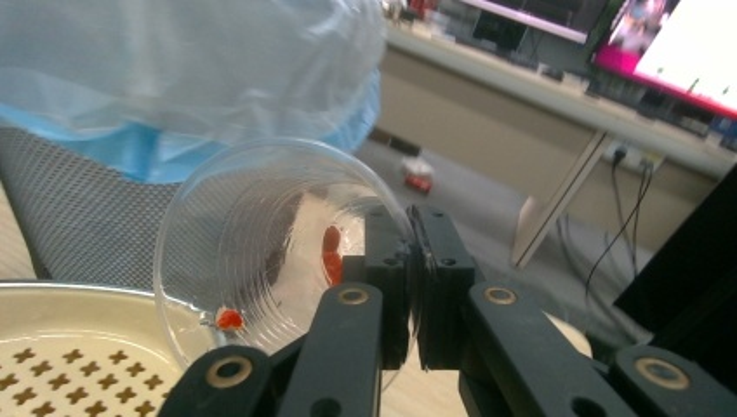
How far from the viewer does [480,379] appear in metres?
0.069

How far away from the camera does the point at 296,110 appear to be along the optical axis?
0.582 feet

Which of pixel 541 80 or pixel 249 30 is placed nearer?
pixel 249 30

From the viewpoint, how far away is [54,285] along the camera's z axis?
0.171 metres

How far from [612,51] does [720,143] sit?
20.10 inches

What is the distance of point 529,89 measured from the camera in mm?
1333

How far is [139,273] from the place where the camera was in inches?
9.35

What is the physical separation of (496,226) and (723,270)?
886 millimetres

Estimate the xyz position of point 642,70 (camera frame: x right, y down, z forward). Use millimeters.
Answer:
(1084, -545, 1481)

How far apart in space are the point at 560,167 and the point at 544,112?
0.222 metres

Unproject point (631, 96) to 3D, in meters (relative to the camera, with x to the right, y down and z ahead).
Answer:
(1.087, -0.461, 1.545)

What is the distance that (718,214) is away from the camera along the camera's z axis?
110.0 centimetres

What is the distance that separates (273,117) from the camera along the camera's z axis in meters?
0.175

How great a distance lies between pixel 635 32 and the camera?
1.442m

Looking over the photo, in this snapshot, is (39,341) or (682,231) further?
(682,231)

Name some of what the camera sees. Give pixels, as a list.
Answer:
- little red stuff (230, 318)

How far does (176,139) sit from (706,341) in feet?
4.728

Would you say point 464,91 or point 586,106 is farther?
point 464,91
